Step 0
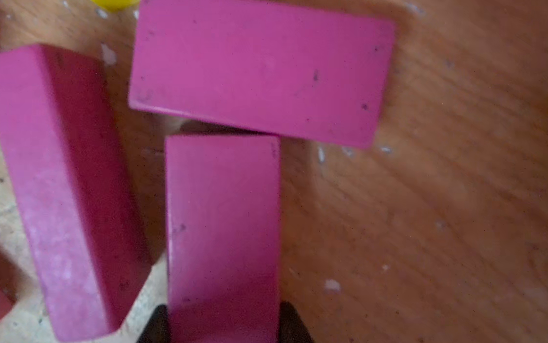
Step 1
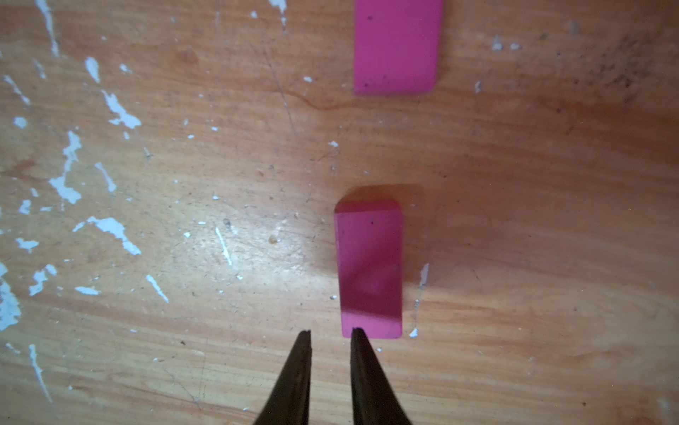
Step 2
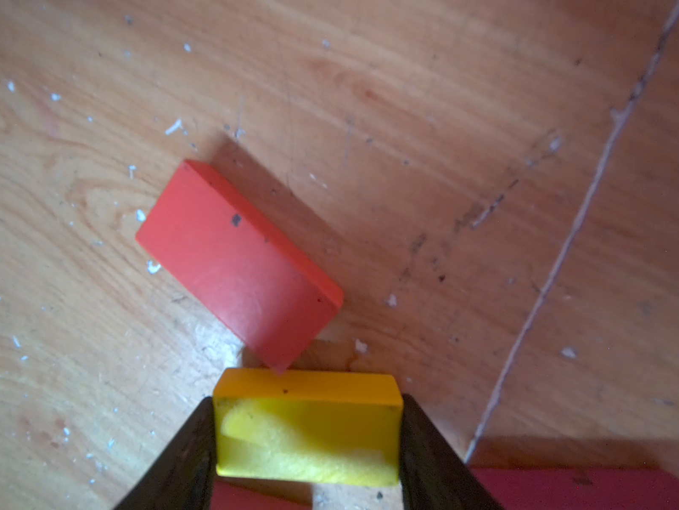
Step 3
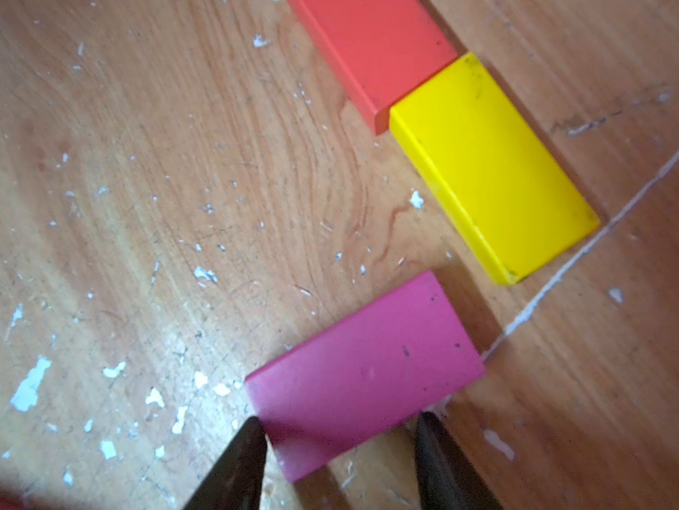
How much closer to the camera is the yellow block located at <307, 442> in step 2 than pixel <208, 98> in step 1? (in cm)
2.3
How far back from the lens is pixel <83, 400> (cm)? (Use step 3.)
12.1
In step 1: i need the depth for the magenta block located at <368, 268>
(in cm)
9.6
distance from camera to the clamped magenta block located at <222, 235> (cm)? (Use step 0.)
8.3
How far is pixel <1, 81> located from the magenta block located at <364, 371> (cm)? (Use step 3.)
19.3
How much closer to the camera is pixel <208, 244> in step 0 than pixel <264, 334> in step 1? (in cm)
5.5
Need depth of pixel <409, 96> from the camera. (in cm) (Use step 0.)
9.7
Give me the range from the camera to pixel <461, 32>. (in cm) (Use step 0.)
9.5
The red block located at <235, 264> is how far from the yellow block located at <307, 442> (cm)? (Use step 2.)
5.3
